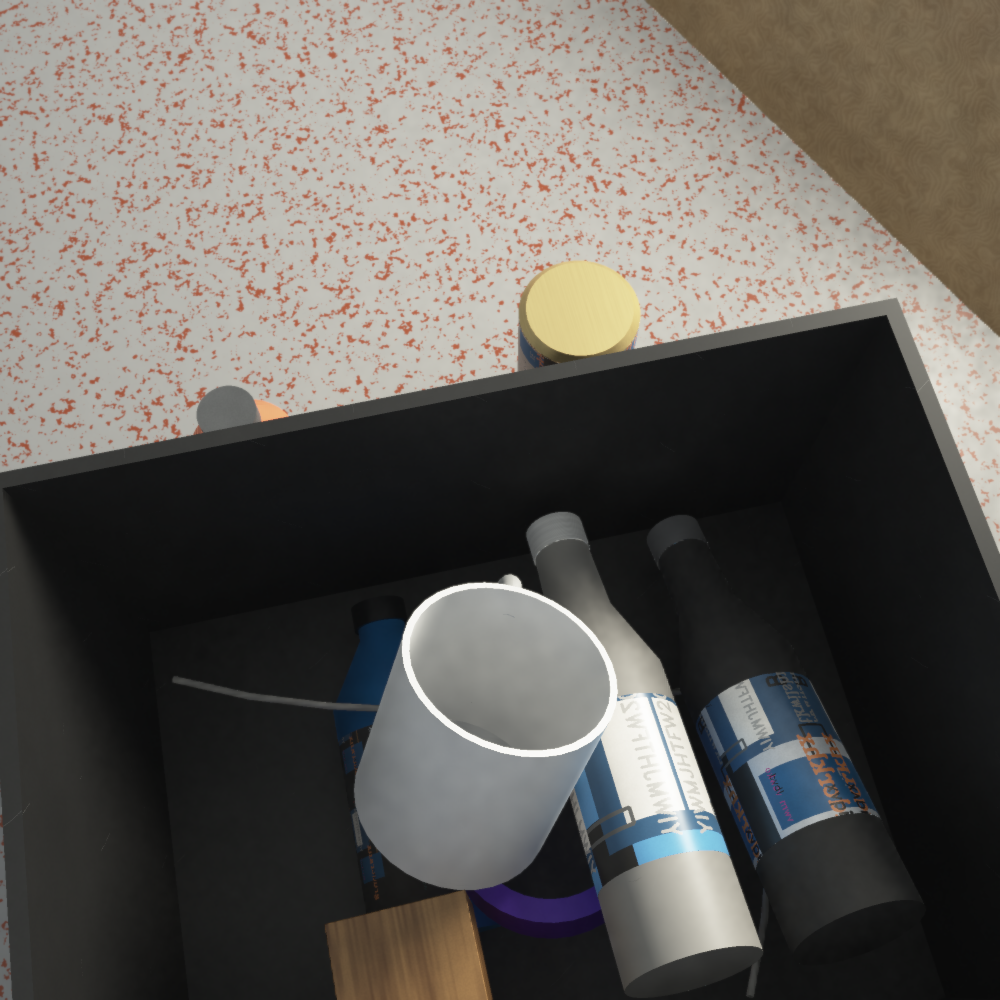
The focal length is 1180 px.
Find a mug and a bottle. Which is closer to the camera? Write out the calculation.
Mug: pixel (497, 695), depth ≈ 55.8 cm
Bottle: pixel (646, 803), depth ≈ 50.2 cm
Comparison: 50.2 < 55.8
Closer to the camera: bottle
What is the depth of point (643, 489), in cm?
65.0
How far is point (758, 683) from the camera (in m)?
0.552
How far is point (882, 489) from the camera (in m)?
0.561
